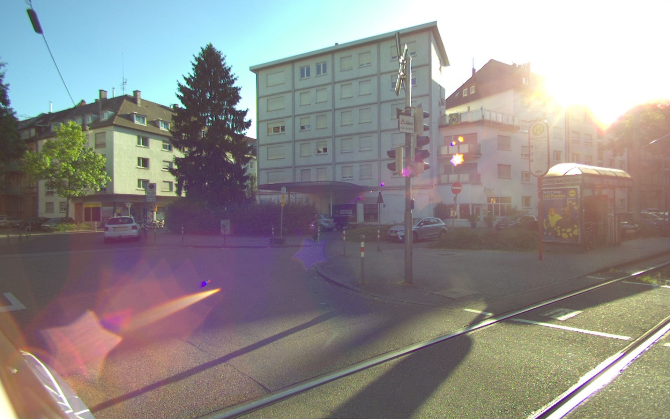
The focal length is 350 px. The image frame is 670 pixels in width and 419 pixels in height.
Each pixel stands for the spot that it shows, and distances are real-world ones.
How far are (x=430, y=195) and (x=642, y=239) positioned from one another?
18560 mm

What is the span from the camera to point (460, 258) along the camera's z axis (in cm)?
1102

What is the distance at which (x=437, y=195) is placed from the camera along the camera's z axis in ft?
117

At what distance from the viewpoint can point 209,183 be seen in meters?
25.8

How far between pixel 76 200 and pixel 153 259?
31.9 meters

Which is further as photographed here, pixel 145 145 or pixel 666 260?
pixel 145 145

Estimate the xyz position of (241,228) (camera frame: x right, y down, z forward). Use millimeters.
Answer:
(-6170, 1354, 24292)

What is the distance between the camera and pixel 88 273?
1088 cm

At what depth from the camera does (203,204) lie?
25.6 metres

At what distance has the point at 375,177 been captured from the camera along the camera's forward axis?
3611 cm

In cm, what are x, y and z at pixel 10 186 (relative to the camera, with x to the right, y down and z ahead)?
(-4878, -322, 5325)

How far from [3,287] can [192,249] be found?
9.78 m

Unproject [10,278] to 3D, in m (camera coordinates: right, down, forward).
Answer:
(-9.65, 2.05, 10.53)

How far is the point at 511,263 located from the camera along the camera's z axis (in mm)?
9421

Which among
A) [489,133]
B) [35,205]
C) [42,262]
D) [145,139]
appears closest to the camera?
[42,262]

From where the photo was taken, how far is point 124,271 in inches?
433

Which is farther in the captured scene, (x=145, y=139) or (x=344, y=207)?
(x=145, y=139)

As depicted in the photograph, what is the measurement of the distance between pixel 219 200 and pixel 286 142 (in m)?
13.6

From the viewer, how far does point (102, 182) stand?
130 ft

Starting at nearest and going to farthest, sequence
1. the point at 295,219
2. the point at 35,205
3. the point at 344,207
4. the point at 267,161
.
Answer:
the point at 295,219, the point at 344,207, the point at 267,161, the point at 35,205

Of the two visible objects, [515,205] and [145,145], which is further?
[145,145]

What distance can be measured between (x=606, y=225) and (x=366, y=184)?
24.2 metres

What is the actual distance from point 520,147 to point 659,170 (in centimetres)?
3762
